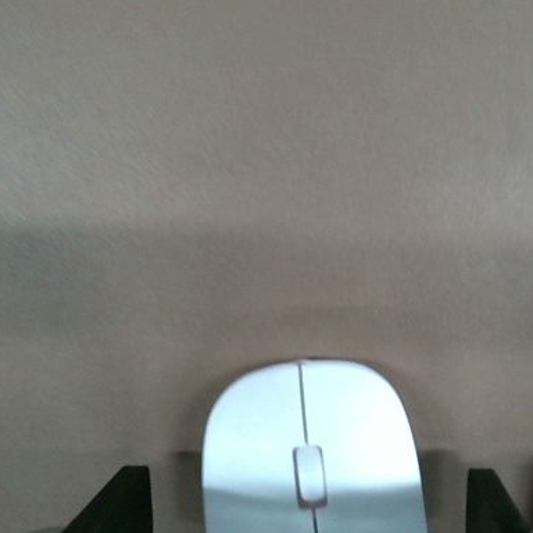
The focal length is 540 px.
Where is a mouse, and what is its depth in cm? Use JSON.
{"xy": [315, 521], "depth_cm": 13.4}
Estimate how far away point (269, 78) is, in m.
0.14
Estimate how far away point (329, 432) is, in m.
0.14
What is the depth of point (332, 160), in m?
0.14
